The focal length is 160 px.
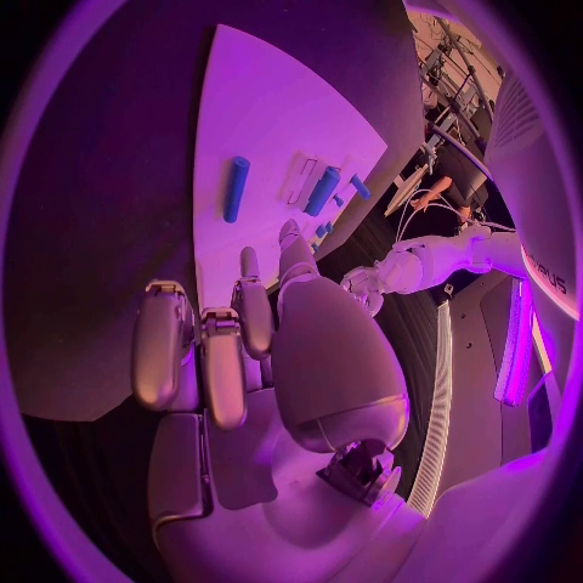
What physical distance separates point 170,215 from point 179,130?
0.058m

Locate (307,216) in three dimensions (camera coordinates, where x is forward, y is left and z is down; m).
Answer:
(0.289, -0.039, -0.109)

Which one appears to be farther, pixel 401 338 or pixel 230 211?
pixel 401 338

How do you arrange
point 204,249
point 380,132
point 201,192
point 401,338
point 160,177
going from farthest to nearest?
point 401,338 → point 380,132 → point 204,249 → point 201,192 → point 160,177

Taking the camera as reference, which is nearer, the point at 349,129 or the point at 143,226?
the point at 143,226

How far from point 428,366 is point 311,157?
7.803ft

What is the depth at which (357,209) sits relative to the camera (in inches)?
20.69

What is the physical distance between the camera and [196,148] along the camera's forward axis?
0.085 meters

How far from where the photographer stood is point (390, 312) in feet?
4.644

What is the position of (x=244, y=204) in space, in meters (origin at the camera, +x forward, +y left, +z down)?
(0.160, 0.044, -0.073)

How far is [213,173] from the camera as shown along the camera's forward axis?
108mm

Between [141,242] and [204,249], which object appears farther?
[204,249]

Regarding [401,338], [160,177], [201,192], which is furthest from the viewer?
[401,338]

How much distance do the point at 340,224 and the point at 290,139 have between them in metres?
0.438

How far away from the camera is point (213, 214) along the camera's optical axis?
13.9 centimetres

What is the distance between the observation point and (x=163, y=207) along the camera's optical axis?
0.100 m

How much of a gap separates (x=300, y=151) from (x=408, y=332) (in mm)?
1940

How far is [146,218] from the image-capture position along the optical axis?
0.307ft

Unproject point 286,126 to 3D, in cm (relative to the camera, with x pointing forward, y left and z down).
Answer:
(11.8, 0.0, -11.7)

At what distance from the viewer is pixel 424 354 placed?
1.530 metres

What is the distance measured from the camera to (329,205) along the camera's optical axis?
30.0 cm

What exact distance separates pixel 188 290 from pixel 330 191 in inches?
8.55

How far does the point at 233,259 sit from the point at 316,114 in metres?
0.178
